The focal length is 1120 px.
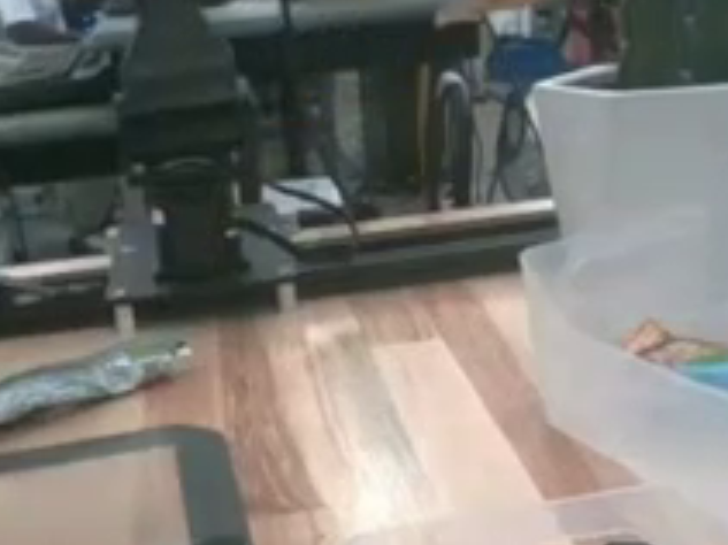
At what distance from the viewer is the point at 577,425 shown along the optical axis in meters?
0.526

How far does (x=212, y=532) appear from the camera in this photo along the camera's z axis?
46.9cm

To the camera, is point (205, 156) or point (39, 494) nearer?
point (39, 494)

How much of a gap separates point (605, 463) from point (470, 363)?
13.7 centimetres

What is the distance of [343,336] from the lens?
0.683 metres

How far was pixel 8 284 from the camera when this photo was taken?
0.743m

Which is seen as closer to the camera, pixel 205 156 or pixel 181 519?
pixel 181 519

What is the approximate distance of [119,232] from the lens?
77.6cm

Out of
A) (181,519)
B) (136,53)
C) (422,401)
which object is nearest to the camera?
(181,519)

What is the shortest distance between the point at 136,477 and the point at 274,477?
0.223 ft

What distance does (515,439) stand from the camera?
1.737ft

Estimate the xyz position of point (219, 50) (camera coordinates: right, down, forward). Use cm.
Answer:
(-9.0, -13.5, 70.5)

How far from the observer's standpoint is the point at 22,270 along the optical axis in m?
0.771

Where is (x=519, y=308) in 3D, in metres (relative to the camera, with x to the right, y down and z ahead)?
(0.096, 0.024, 0.702)

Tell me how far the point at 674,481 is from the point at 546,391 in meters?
0.092

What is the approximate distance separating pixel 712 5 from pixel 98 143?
2.172 feet

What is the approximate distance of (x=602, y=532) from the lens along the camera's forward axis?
1.459 feet

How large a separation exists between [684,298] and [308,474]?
225 mm

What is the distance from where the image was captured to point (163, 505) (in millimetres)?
496

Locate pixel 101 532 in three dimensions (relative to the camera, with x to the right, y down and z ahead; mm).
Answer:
(-114, 114, 477)

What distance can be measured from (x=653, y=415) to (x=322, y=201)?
1.347ft

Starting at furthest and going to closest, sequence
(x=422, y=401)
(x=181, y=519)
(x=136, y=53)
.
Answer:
1. (x=136, y=53)
2. (x=422, y=401)
3. (x=181, y=519)
